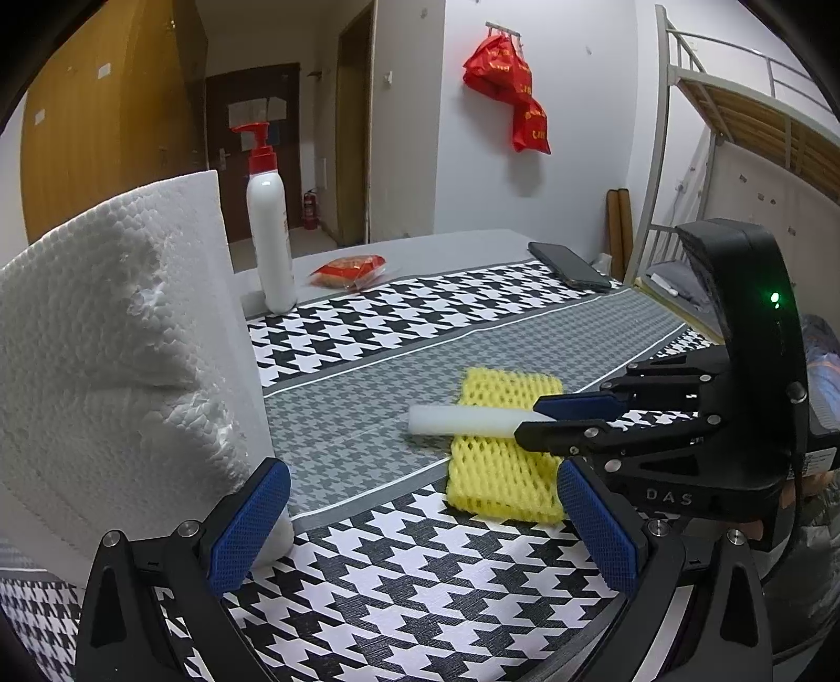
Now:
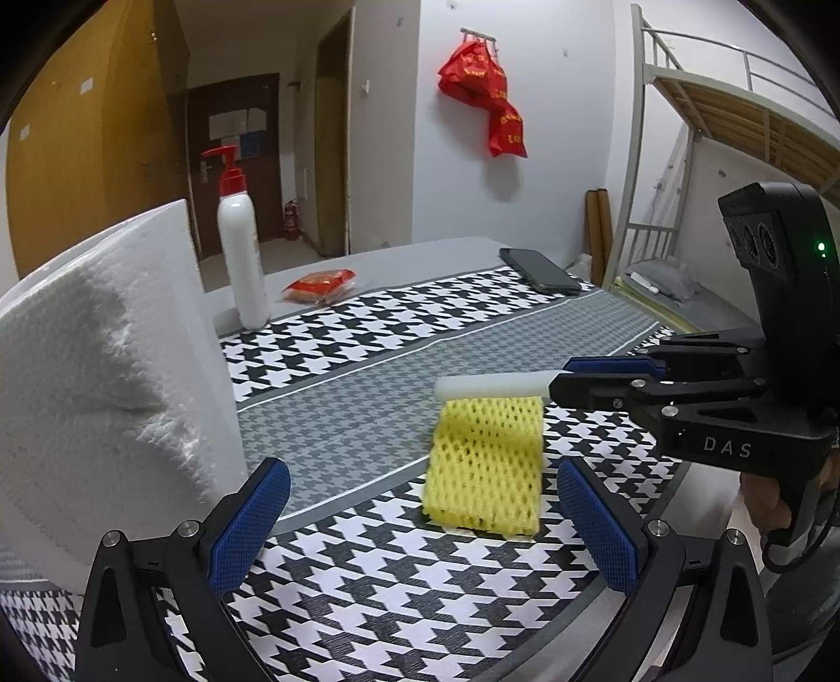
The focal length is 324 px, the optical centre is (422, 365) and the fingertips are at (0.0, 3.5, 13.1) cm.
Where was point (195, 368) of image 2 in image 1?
[227, 344]
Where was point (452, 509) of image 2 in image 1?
[488, 497]
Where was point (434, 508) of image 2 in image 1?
[470, 497]
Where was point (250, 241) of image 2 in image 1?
[279, 221]
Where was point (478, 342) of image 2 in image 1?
[514, 334]
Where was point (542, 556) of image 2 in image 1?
[584, 553]
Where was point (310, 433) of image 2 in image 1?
[343, 421]
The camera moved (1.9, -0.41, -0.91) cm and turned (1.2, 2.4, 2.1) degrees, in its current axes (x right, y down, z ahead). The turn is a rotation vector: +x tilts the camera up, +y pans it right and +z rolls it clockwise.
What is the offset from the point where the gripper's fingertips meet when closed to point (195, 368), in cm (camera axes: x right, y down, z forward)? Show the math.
In image 1: (227, 344)
Lens distortion: too large to triangulate
Depth ≈ 12.7 cm
Right of the camera ≈ -10.8 cm
Down from the camera ≈ 0.1 cm
From the fingertips = (right, down, depth) - fingertips = (-10.8, 0.1, 12.7) - (0.0, 3.5, 13.1) = (-10.8, -3.4, -0.4) cm
Between the fingers? no
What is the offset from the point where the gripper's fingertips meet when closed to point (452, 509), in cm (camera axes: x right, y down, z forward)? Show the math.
In image 1: (488, 497)
Lens distortion: too large to triangulate
Depth ≈ 15.8 cm
Right of the camera ≈ 1.6 cm
Down from the camera ≈ 7.6 cm
From the fingertips = (right, down, depth) - fingertips = (1.6, 7.6, 15.8) - (0.0, 3.5, 13.1) = (1.6, 4.1, 2.7) cm
Between the fingers? no
